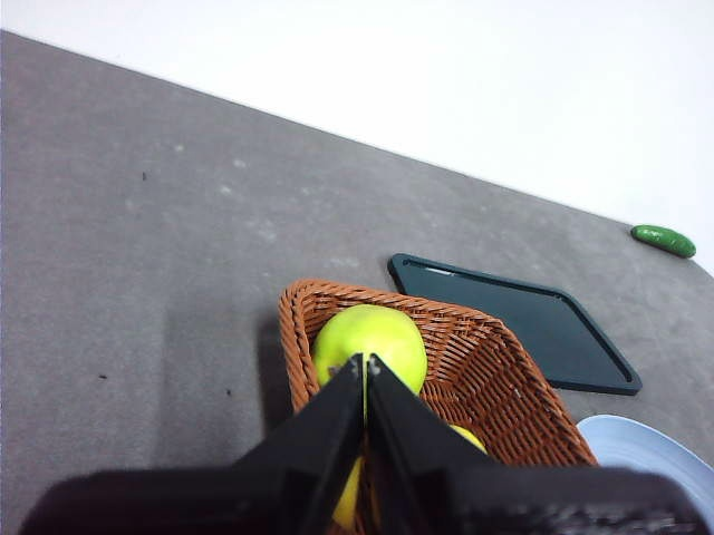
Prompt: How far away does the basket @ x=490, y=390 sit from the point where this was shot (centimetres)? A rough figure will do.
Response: About 39 centimeters

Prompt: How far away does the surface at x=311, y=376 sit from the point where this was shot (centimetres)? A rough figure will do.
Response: About 27 centimeters

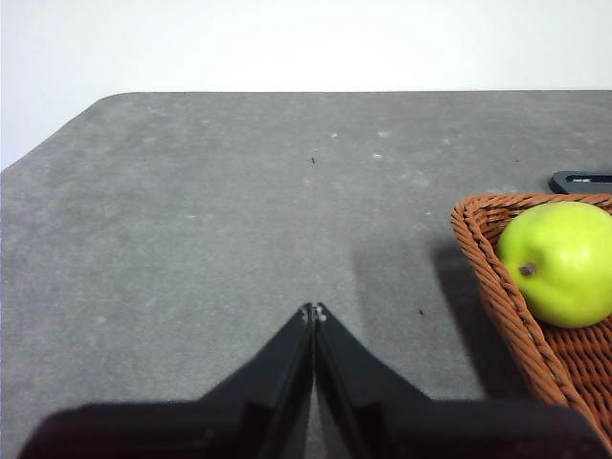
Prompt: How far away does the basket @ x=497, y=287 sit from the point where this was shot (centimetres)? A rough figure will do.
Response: About 22 centimeters

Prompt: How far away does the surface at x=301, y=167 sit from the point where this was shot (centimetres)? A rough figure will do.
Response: About 49 centimeters

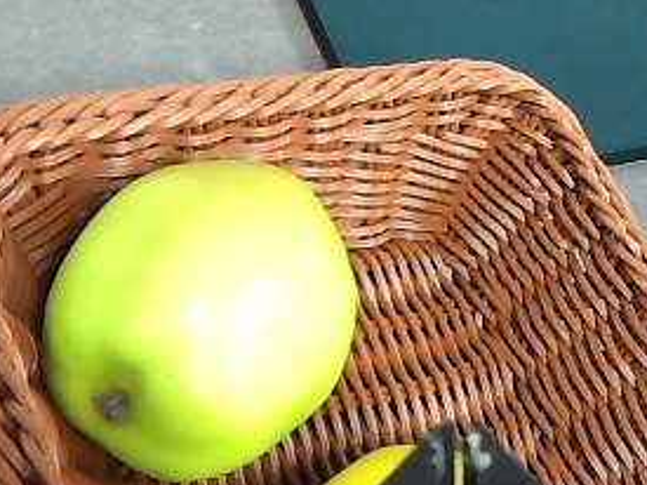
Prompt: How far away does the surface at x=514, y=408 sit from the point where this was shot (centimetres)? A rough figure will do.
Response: About 34 centimeters

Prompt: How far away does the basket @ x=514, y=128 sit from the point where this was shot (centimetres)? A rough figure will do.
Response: About 34 centimeters

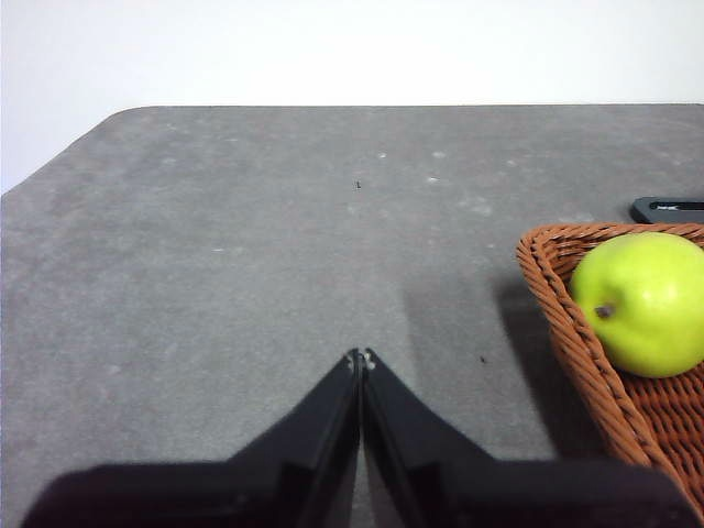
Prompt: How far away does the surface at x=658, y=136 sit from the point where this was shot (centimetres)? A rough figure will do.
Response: About 63 centimeters

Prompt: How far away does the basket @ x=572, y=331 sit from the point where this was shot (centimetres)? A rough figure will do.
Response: About 22 centimeters

